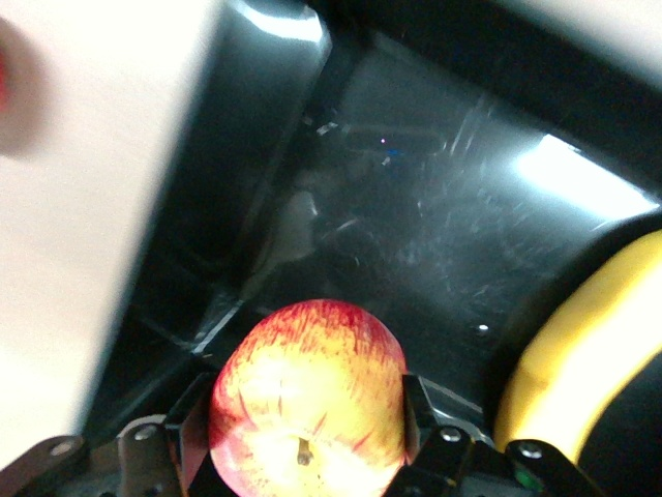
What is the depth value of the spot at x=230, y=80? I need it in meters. 0.217 m
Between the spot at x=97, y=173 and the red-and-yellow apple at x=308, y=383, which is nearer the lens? the red-and-yellow apple at x=308, y=383
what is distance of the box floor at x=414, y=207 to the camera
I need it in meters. 0.219 m
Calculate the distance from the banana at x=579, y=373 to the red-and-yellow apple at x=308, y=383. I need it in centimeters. 14.3 cm
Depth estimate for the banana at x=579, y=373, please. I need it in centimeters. 18.9 cm
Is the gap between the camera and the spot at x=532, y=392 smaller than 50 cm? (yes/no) yes
